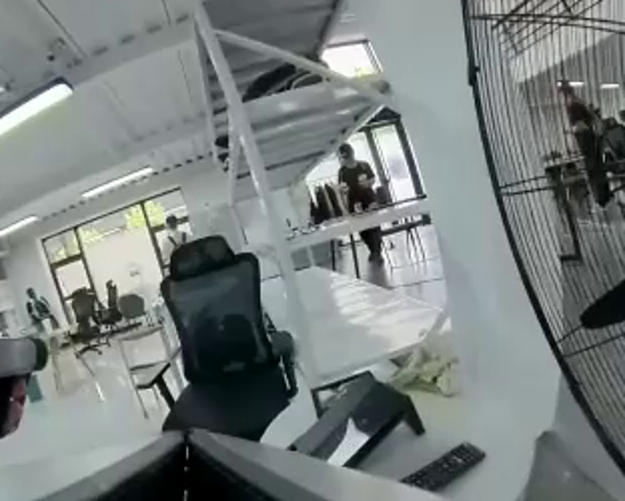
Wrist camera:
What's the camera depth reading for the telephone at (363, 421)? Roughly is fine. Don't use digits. forty-eight centimetres
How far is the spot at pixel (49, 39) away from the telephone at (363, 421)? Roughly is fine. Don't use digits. two hundred eighty centimetres
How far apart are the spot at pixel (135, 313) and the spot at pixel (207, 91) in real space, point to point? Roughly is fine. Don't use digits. three hundred thirty-nine centimetres
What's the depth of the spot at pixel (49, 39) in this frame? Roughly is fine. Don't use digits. one hundred forty centimetres
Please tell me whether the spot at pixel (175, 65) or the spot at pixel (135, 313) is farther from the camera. the spot at pixel (135, 313)
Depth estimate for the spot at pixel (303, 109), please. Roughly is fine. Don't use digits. one hundred six centimetres
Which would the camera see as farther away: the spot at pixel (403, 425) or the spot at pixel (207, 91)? the spot at pixel (207, 91)
